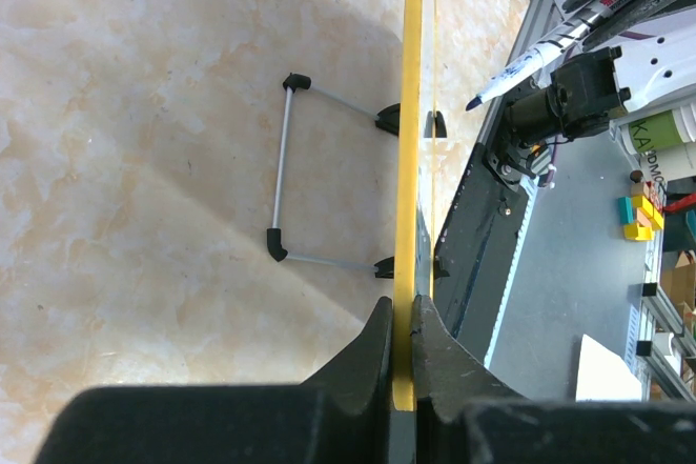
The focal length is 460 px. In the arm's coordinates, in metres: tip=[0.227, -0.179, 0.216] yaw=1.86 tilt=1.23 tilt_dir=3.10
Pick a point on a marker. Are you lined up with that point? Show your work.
Marker: at (569, 33)
Where the gripper would land if lowered vertically: (199, 331)
Offset right in the picture ~ 0.055 m
Offset up in the picture ~ 0.111 m
Picture right, in the arm's axes = (cos(yaw), sin(yaw)) = (cos(1.86), sin(1.86)) = (-0.285, 0.958)
Picture up, in the arm's axes = (-sin(yaw), cos(yaw)) = (-0.958, -0.285)
Move = offset right * picture right + offset up * picture up = 0.055 * (-0.285, 0.958) + 0.111 * (-0.958, -0.285) = (-0.122, 0.021) m
New position = tip + move = (0.227, -0.179) + (-0.122, 0.021) = (0.105, -0.158) m
Distance to move = sqrt((-0.122)**2 + 0.021**2) = 0.124 m
Lined up (within 0.02 m)? 0.124 >= 0.02, so no
